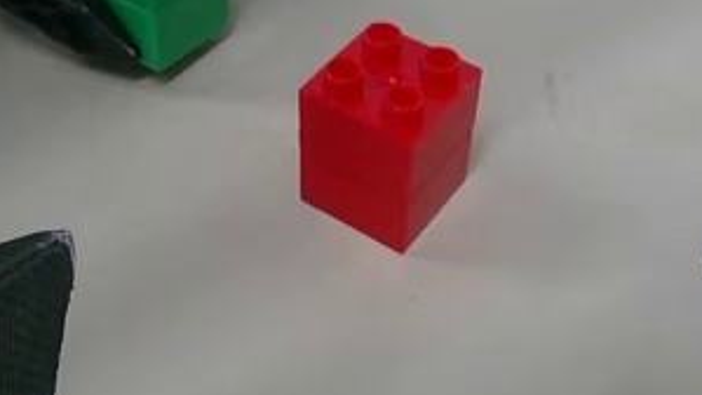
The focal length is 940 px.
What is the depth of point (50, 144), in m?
0.24
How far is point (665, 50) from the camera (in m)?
0.26
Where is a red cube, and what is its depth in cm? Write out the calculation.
Location: (386, 132)
Opposite edges: (337, 217), (430, 46)
Apparent span = √((430 - 337)² + (217 - 46)²) = 195 px
Physical span ≈ 4.5 cm
Distance = focal length · physical span / apparent span = 940 · 4.5 / 195 = 21.7 cm
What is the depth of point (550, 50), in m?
0.26
